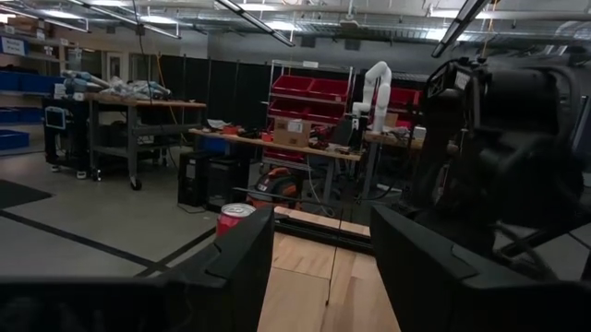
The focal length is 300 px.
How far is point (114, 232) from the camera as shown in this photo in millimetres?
2341

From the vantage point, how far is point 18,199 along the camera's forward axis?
271.2 centimetres

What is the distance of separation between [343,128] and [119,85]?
2.629 m

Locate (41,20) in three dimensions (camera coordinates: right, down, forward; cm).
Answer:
(-420.2, -243.3, 486.4)

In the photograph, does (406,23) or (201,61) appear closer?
(406,23)

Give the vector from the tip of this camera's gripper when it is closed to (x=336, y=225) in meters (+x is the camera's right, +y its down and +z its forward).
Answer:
(0.103, 0.144, 0.753)

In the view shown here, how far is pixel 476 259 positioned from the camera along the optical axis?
2.64 inches

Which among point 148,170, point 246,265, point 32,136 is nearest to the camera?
point 246,265

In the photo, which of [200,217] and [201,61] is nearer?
[200,217]

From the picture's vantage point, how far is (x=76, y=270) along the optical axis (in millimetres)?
1826

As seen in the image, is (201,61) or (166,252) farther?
(201,61)

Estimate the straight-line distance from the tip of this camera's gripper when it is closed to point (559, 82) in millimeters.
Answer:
319

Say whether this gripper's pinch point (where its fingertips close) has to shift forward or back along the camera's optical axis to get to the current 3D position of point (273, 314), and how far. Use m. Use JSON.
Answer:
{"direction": "forward", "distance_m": 0.310}

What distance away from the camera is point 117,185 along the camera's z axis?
11.195ft

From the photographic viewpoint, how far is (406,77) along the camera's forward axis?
15.024 ft

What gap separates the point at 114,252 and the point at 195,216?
33.08 inches

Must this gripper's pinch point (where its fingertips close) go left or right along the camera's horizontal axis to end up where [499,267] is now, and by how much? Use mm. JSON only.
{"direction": "right", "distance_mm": 32}

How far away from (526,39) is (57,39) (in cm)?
719.9

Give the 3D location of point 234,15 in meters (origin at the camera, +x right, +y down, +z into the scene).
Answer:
(-1.003, -2.440, 4.719)

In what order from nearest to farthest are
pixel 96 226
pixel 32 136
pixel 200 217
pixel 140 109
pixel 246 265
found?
pixel 246 265
pixel 96 226
pixel 200 217
pixel 140 109
pixel 32 136

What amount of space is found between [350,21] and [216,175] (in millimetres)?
3039

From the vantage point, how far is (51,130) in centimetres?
352.5

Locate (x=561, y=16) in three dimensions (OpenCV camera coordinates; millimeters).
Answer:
(3060, -1769, 3434)

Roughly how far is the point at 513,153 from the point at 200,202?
3.089 meters

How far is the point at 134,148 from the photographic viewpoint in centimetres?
344.1

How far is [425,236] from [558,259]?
3676 millimetres

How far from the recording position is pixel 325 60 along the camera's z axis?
16.182 feet
